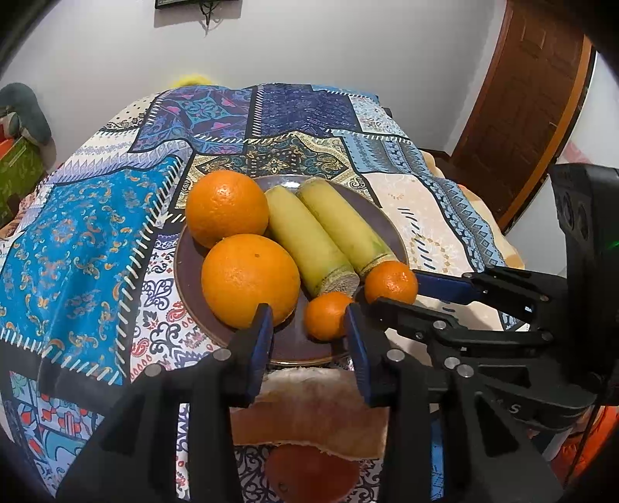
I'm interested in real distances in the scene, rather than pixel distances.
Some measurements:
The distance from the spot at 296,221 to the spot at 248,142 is 23 centimeters.
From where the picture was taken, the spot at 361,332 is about 9 centimeters away.
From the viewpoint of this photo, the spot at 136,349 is 12 centimeters away.
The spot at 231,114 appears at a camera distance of 38 centimeters.
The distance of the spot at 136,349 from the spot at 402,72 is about 174 centimeters.
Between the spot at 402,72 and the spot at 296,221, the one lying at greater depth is the spot at 402,72.
